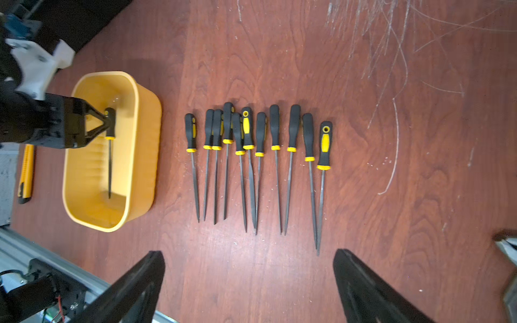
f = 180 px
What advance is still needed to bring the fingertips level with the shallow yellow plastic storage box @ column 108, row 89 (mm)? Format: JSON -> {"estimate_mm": 298}
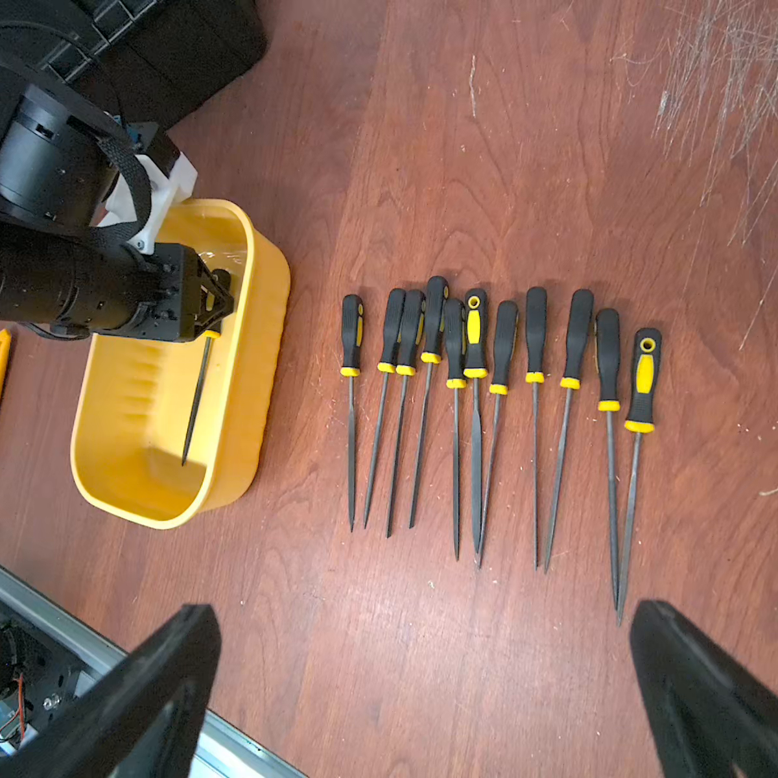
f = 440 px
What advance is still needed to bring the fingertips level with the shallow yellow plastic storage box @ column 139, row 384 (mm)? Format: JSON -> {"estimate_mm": 310}
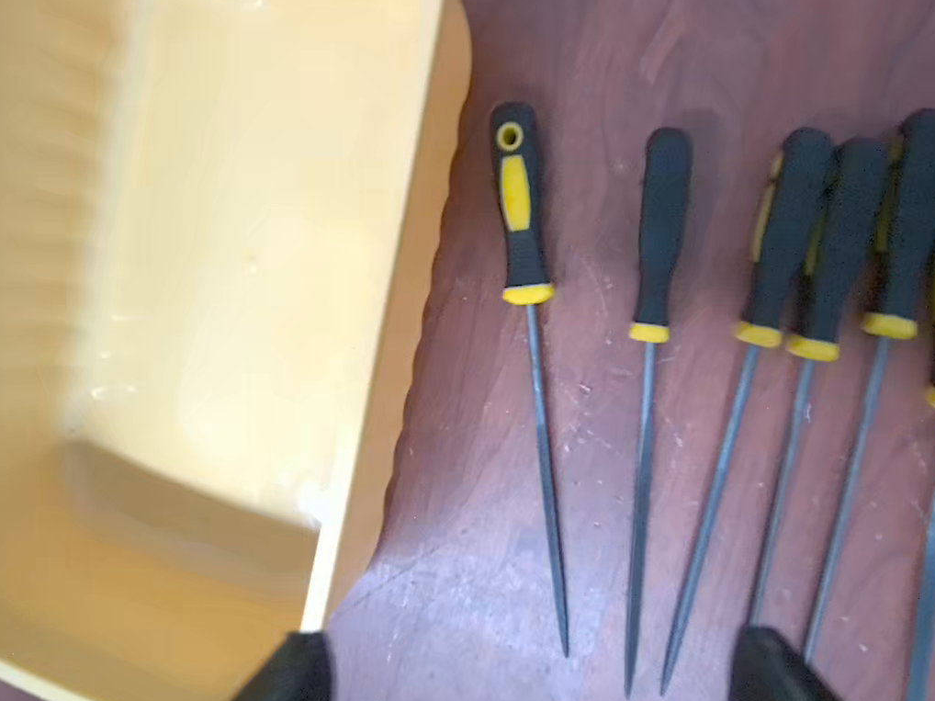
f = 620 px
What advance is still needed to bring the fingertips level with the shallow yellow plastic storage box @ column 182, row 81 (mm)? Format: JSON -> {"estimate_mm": 177}
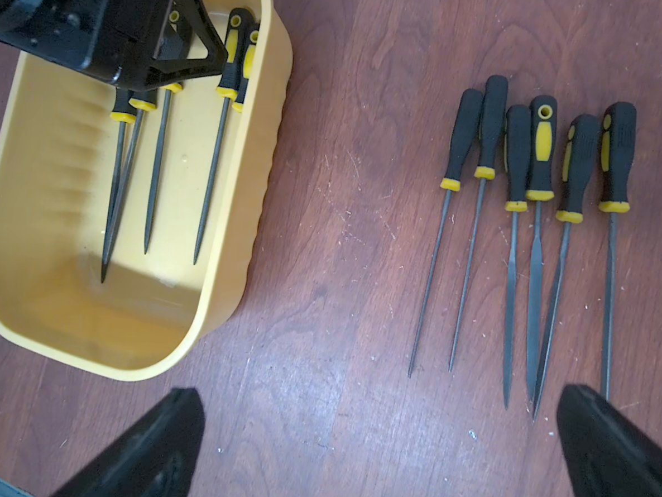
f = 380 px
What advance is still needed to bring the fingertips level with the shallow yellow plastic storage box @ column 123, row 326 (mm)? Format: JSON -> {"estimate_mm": 125}
